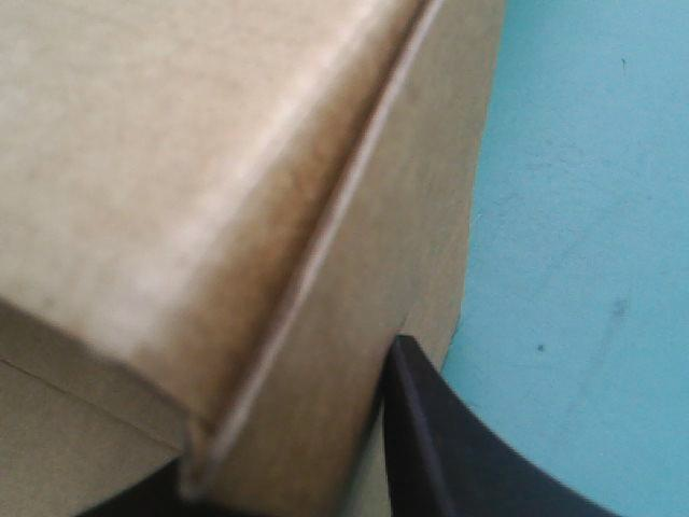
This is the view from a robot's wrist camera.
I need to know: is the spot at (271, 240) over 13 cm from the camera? no
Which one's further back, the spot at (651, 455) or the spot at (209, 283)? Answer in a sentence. The spot at (651, 455) is more distant.
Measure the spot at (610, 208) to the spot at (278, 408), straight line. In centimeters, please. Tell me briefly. Close to 20.5 cm.
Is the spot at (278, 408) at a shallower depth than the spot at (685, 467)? yes
